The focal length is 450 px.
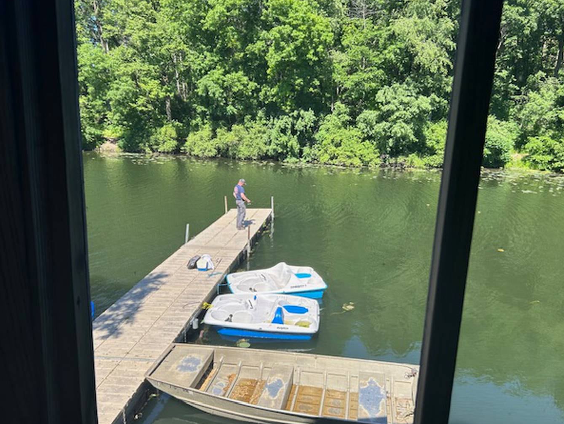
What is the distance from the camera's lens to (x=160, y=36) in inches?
951

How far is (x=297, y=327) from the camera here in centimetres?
701

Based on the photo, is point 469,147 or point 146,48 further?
point 146,48

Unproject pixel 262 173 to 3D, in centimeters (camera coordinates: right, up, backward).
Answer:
(-89, 175, -2067)

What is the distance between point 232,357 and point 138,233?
7459 mm

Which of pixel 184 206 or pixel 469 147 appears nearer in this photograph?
pixel 469 147

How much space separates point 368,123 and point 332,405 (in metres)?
18.4

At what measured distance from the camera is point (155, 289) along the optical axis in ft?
25.5

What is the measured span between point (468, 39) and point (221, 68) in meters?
25.4

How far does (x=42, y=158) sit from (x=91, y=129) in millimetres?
26234

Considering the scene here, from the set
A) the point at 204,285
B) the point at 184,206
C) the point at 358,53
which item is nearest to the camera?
the point at 204,285

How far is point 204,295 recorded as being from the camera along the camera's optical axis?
7.70m

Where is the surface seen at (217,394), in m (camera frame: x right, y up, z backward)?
(-0.74, -2.10, -5.25)

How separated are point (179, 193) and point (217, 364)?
444 inches

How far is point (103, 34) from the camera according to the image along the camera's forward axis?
2459 centimetres

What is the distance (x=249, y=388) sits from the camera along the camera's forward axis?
552cm

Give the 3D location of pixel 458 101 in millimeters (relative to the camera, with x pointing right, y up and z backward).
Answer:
(195, 122, -498)

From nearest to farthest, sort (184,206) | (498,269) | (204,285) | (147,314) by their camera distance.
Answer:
(147,314) → (204,285) → (498,269) → (184,206)

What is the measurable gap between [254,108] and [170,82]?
16.8 feet

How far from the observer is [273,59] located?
75.2 feet

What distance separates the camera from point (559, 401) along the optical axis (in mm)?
6367

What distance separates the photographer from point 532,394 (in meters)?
6.46

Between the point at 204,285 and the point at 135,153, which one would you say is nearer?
the point at 204,285
